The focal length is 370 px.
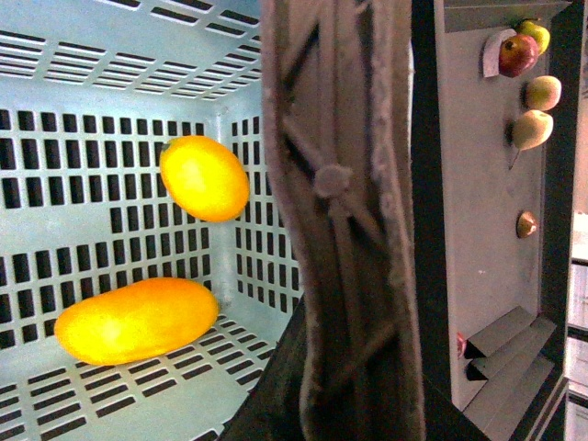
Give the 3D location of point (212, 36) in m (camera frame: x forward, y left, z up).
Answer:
(0.221, 0.049, 0.115)

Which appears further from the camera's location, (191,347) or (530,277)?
(530,277)

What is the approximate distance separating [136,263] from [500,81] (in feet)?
2.715

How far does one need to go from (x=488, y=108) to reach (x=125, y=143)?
74.1 cm

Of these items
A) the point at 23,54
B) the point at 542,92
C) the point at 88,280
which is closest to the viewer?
the point at 23,54

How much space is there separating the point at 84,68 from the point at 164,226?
0.146m

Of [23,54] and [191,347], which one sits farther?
[191,347]

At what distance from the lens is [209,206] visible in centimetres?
31.4

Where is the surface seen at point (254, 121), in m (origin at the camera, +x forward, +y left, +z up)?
(0.338, 0.037, 0.095)

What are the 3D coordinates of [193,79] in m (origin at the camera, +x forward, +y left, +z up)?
(0.285, 0.078, 0.114)

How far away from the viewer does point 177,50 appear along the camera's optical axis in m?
0.232

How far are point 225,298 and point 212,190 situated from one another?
12.9 centimetres

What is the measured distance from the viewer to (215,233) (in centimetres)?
37.3

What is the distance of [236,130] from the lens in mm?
360

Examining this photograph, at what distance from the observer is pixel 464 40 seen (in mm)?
675

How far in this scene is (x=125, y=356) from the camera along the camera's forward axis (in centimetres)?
28.3

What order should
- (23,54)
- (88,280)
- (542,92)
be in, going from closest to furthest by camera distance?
(23,54), (88,280), (542,92)

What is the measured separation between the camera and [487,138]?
2.569ft

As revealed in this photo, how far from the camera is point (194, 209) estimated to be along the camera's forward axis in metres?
0.315

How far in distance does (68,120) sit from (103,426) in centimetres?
22.3

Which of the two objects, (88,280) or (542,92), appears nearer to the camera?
(88,280)

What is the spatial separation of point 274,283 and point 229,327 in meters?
0.065

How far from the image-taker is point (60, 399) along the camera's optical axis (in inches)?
10.35
